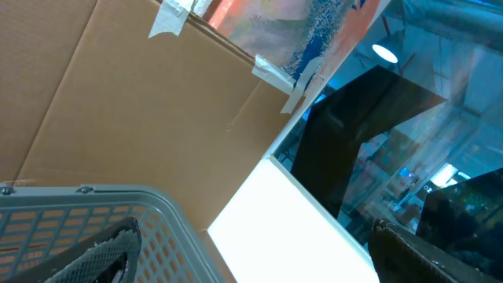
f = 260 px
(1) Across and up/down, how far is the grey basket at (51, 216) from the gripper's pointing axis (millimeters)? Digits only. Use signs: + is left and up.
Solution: (313, -205)
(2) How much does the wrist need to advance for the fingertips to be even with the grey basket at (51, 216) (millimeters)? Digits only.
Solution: 229
